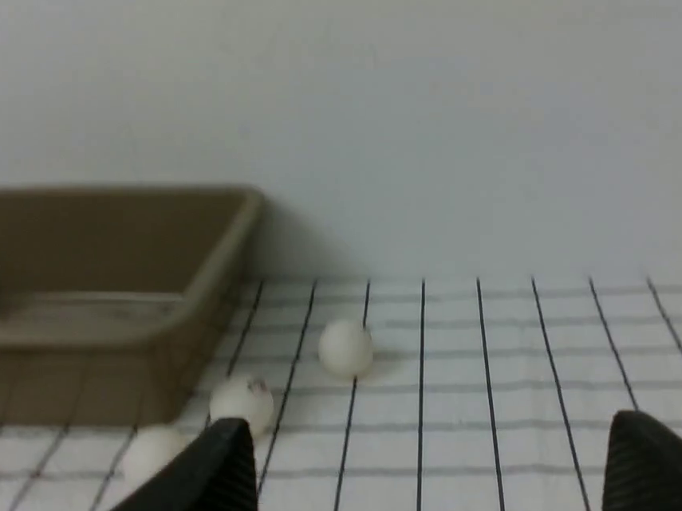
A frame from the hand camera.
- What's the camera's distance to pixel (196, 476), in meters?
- 0.095 m
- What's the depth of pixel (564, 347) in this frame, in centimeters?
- 52.8 cm
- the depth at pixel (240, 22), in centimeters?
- 56.2 cm
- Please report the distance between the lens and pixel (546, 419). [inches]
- 18.1 in
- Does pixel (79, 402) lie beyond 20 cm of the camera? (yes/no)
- yes
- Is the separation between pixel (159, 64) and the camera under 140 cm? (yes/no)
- yes
